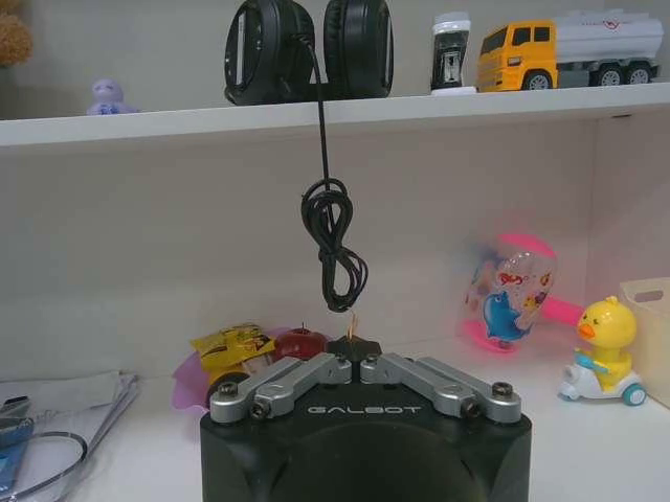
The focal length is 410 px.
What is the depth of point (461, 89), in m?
0.390
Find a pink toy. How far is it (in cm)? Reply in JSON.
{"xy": [508, 299], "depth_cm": 56.2}
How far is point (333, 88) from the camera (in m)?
0.365
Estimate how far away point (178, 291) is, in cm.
58.6
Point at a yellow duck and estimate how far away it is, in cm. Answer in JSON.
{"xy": [603, 350], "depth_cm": 46.2}
